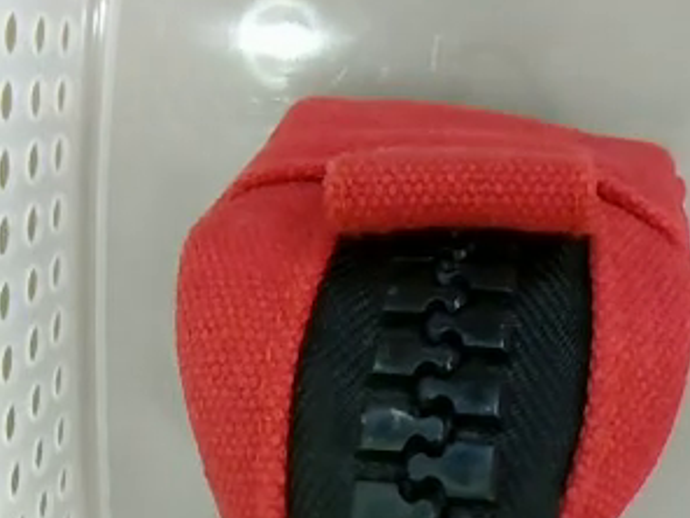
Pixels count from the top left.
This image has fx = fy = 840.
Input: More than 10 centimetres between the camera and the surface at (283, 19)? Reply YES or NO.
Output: YES
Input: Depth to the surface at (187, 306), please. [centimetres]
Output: 9.0 centimetres
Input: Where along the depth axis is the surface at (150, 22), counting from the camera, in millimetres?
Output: 173 millimetres
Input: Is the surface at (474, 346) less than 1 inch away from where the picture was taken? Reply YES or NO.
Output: NO
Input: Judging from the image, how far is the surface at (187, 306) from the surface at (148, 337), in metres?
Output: 0.101 metres
